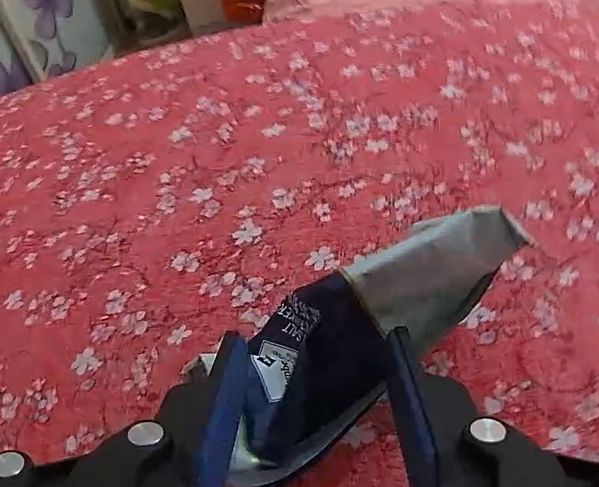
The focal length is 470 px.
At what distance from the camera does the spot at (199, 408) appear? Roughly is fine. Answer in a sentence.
From where the picture was taken, the spot at (199, 408) is about 83 mm away.
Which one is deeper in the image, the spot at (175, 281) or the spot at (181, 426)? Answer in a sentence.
Of the pair the spot at (181, 426) and the spot at (175, 281), the one farther out is the spot at (175, 281).
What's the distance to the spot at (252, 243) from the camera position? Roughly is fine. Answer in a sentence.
The depth of the spot at (252, 243) is 180 mm.
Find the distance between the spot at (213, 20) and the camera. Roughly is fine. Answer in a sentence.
The distance from the camera to the spot at (213, 20) is 1752 mm.
